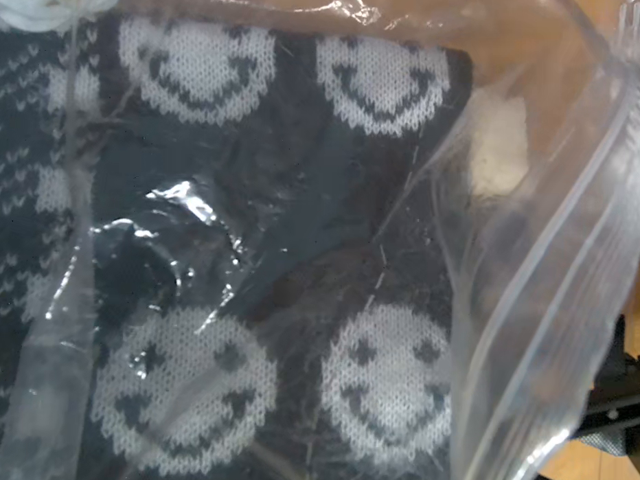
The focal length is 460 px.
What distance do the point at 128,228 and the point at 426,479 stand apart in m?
0.158

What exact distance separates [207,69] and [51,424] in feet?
0.482

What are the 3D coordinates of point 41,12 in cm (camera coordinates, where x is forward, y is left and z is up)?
(23.5, 11.2, 9.0)

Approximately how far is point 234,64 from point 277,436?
0.505 feet

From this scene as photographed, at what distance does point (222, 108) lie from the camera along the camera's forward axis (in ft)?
0.738

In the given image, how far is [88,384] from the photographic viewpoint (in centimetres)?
20.4

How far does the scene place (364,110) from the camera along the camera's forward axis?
0.740ft

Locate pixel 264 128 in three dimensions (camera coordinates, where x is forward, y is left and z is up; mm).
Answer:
(224, 22, 47)

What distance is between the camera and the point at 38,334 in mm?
208

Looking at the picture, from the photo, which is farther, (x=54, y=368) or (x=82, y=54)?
(x=82, y=54)

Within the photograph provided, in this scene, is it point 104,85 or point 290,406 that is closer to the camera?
point 290,406

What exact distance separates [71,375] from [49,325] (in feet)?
0.065

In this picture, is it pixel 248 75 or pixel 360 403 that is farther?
pixel 248 75

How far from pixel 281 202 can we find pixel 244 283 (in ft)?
0.123

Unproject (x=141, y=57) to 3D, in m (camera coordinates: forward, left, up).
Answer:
(0.229, 0.073, 0.074)

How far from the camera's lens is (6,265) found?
213mm

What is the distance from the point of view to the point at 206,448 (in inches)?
7.74

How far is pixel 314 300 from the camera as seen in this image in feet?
0.685

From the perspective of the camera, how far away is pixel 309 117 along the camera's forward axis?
22.5cm

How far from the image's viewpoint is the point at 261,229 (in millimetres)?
217

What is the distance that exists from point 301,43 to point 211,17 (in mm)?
45
